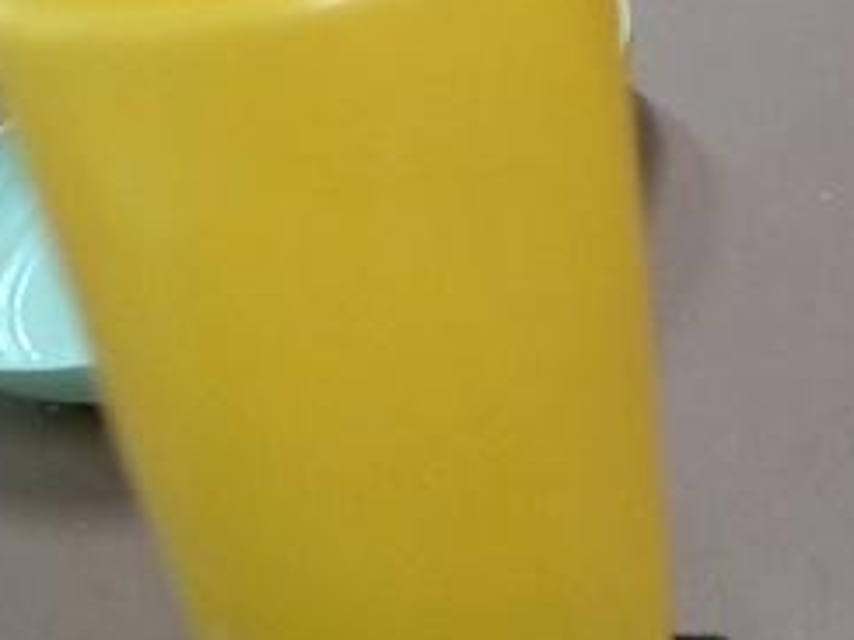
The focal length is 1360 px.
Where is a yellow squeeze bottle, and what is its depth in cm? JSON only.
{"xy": [309, 78], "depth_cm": 7.2}
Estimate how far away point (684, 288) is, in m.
0.281
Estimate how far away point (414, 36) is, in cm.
7.3
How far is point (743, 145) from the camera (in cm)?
32.2
